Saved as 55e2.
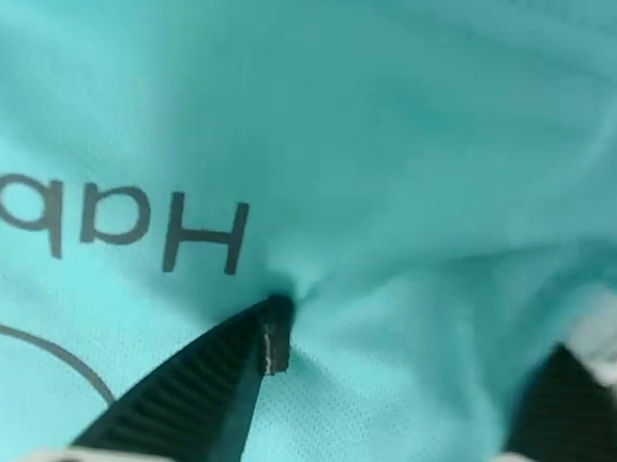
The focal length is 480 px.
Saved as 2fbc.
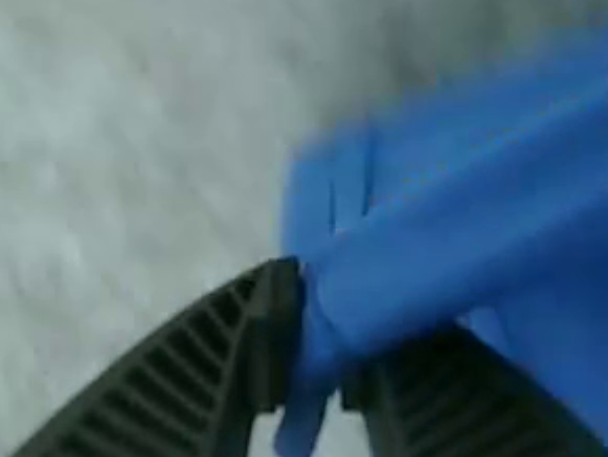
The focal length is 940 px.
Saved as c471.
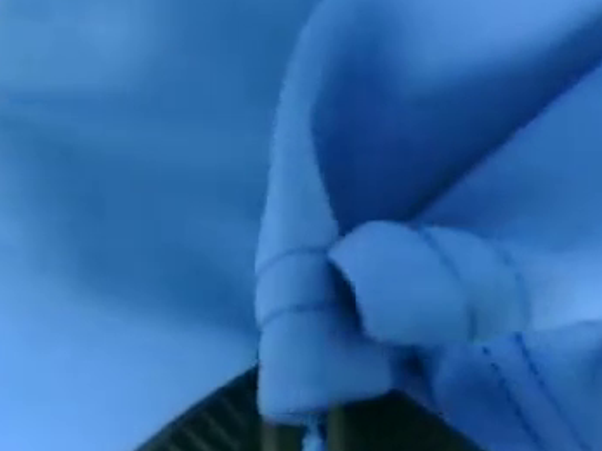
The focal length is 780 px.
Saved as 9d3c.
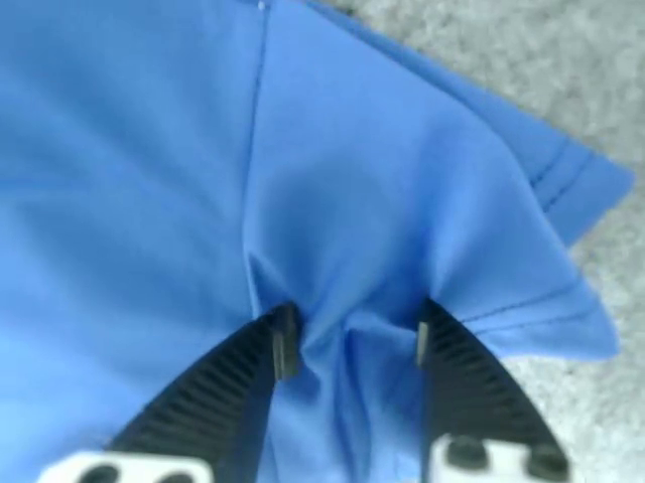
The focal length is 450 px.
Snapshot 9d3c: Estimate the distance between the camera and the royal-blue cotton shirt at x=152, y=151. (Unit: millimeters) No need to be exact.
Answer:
104
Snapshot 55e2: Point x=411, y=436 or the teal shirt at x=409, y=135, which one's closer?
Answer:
teal shirt at x=409, y=135
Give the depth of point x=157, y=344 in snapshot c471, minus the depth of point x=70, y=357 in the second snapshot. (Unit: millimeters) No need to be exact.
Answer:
-78
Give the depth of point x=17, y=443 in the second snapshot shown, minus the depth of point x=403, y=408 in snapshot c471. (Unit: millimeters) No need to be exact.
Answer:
94
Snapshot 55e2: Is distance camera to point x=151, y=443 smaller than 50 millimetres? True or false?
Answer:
false
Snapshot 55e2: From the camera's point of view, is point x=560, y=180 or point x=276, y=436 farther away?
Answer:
point x=276, y=436
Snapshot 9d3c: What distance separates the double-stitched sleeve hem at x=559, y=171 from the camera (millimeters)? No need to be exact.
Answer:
101
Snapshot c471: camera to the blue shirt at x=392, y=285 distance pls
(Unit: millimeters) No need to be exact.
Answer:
110
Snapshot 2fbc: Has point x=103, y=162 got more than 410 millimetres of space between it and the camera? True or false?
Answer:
false
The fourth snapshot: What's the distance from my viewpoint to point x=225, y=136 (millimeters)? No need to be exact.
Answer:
102
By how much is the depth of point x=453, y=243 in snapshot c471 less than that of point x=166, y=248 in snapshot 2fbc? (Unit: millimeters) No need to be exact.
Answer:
87
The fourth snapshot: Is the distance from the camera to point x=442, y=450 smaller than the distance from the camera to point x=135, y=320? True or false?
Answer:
true
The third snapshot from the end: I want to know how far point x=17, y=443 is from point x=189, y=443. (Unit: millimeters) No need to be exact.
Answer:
120
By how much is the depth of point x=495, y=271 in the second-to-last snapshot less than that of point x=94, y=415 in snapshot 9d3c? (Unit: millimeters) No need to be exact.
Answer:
25
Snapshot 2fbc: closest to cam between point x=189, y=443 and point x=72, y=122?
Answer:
point x=189, y=443
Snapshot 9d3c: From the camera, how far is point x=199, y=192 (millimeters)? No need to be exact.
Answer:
108
